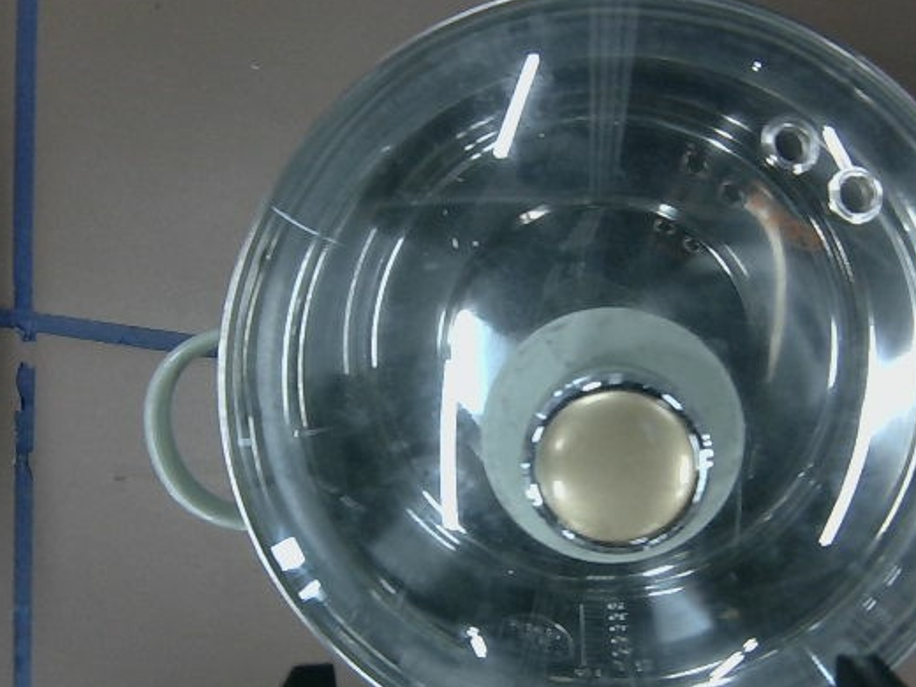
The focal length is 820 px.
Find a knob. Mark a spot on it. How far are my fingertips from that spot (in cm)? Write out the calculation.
Where the fingertips would meet: pixel (579, 677), depth ≈ 16.0 cm
Knob: pixel (613, 472), depth ≈ 19.1 cm
Ahead = object depth − fingertip depth = 19.1 − 16.0 = 3.1 cm
Right of the fingertips ≈ 1.0 cm
Down from the fingertips ≈ -3.6 cm
Straight-line distance = √(ahead² + right² + down²) = √(3.1² + 1.0² + (-3.6)²) = 4.9 cm
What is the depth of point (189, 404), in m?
0.402
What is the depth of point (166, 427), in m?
0.279
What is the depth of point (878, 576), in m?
0.260
